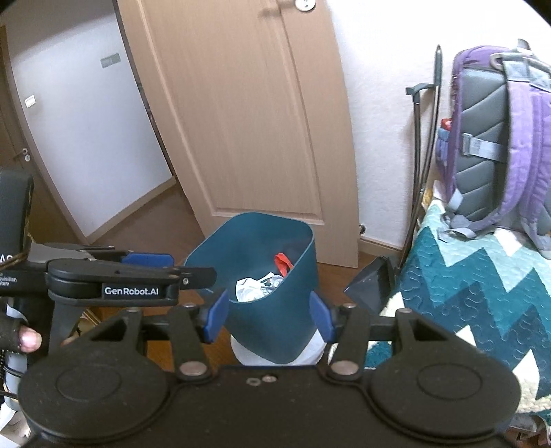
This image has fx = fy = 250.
ok so the point at (275, 104) and the point at (376, 190), which one is further away from the camera in this shot The point at (376, 190) is farther.
How far would I have to move to get from the point at (191, 53) to the point at (184, 426) in a straight line? approx 949 millimeters
I'd like the distance from the camera to the point at (191, 53). It's 687 millimeters away.
i need the depth for the point at (291, 142) Somewhere near 776 millimeters.
how far away is the point at (178, 72) from the camera in this shot Close to 750 millimeters.
